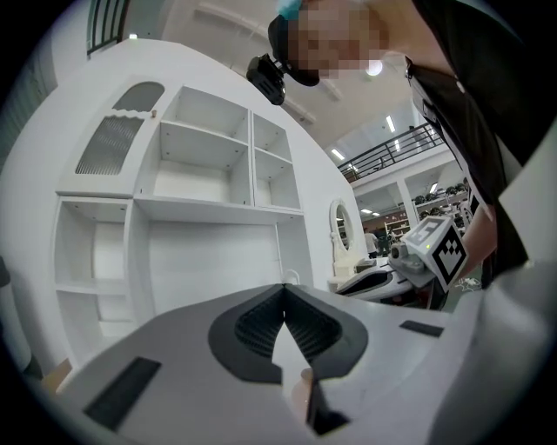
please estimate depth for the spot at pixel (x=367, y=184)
Approximately 3405 mm
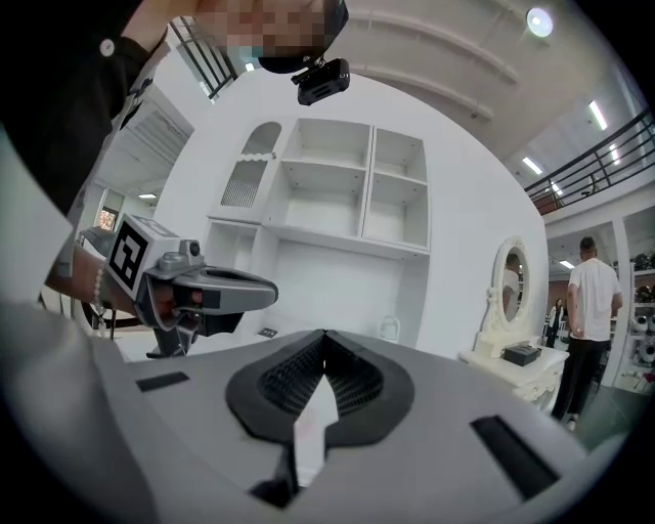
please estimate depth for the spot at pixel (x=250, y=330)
Approximately 627 mm
